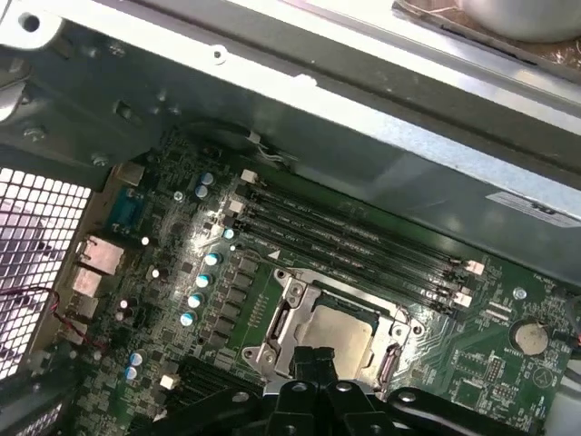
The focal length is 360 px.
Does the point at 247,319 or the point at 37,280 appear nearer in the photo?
the point at 37,280

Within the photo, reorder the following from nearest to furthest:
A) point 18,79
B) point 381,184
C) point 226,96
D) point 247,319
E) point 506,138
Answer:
point 506,138
point 18,79
point 226,96
point 381,184
point 247,319

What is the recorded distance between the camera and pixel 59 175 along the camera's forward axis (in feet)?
0.56

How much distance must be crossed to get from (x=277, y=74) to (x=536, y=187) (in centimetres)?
6.8

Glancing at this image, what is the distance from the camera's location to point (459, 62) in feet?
0.85

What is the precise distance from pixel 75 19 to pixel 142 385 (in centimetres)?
21.6

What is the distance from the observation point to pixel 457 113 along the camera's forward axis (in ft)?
0.28

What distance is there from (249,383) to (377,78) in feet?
0.67

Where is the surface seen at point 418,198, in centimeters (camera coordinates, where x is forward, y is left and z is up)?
(17.4, -6.3, 1.1)

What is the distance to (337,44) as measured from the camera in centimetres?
8.6

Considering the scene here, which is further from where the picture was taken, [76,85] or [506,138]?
[76,85]

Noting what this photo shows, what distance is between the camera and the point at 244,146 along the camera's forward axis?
0.716ft

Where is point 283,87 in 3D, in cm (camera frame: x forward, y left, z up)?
(8.8, 0.1, 3.3)

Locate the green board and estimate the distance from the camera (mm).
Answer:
[182, 264], 235 mm

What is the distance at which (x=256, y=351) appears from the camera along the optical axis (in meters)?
0.23

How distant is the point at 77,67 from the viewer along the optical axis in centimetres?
12.0

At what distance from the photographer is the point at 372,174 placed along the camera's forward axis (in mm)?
170

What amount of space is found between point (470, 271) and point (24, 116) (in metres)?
0.23
